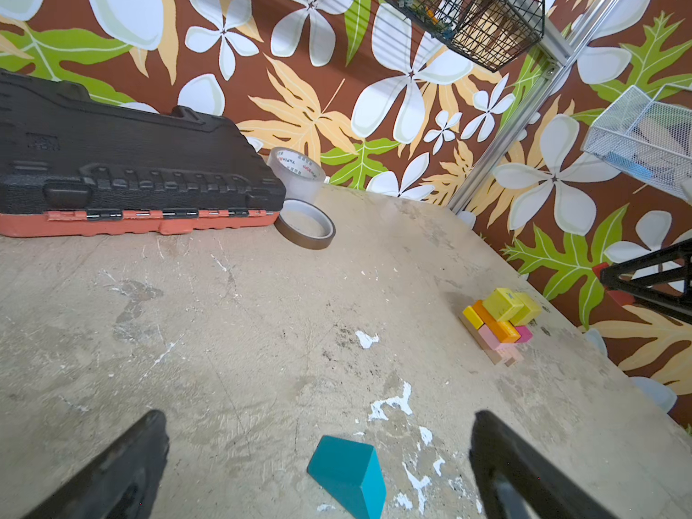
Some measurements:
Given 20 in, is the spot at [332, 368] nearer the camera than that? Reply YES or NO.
YES.
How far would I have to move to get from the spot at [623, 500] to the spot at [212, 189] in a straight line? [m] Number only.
0.531
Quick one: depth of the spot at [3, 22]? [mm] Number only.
290
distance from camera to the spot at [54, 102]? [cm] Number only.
27.4
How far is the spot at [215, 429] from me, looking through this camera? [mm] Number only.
204
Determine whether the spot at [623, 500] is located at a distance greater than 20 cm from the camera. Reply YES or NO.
YES.
